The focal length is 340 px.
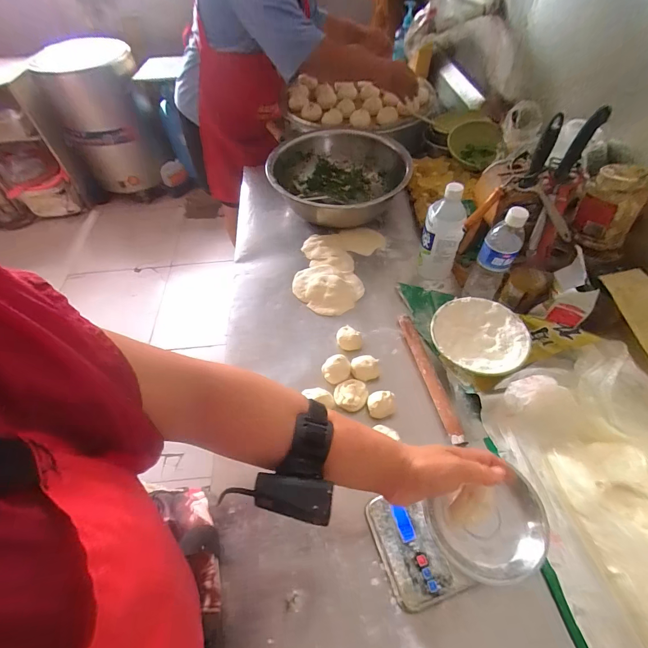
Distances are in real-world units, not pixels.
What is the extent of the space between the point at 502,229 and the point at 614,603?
0.560m

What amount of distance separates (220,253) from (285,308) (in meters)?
1.859

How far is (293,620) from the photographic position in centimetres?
44.8

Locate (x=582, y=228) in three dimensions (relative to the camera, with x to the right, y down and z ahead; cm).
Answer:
(50.0, -18.5, 65.6)

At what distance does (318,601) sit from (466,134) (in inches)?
45.67

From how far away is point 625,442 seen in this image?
51.2cm

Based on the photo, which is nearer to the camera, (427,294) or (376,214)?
(427,294)

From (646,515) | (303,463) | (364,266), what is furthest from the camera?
(364,266)

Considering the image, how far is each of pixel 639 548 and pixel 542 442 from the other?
0.516ft

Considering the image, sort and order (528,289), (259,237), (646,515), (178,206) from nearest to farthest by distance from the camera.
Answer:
1. (646,515)
2. (528,289)
3. (259,237)
4. (178,206)

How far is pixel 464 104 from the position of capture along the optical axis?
1224 mm

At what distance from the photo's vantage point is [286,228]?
0.978m

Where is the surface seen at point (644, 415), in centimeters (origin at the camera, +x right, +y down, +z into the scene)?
(50.8, 14.6, 53.9)

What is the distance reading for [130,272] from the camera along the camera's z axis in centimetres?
216.0

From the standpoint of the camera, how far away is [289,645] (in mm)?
432

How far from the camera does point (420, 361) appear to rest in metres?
0.662

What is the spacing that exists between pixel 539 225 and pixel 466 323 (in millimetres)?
228

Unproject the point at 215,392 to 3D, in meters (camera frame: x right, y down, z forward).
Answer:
(-0.095, 0.060, 0.296)

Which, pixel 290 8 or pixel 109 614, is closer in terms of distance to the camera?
pixel 109 614

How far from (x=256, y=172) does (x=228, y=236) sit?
134.4cm

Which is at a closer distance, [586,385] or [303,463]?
[303,463]

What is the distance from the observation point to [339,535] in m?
0.509

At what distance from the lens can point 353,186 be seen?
1.051 metres
